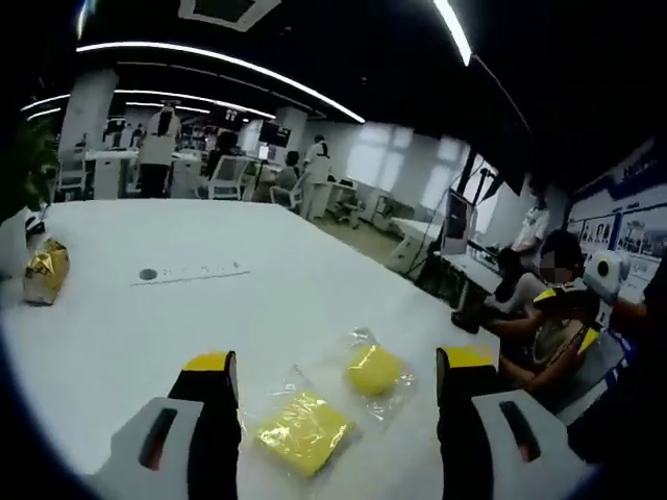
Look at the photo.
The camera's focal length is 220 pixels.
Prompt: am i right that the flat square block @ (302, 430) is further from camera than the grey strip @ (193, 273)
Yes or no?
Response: no

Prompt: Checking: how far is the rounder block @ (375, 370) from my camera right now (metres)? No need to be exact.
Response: Somewhere near 0.27 metres.

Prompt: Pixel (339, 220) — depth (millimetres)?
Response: Approximately 4795 millimetres.

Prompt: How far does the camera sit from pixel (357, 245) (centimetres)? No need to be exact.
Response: Roughly 364 centimetres.

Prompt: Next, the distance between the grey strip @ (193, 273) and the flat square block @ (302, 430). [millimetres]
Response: Somewhere around 369 millimetres.

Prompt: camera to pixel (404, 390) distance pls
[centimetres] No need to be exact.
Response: Maybe 29 centimetres.

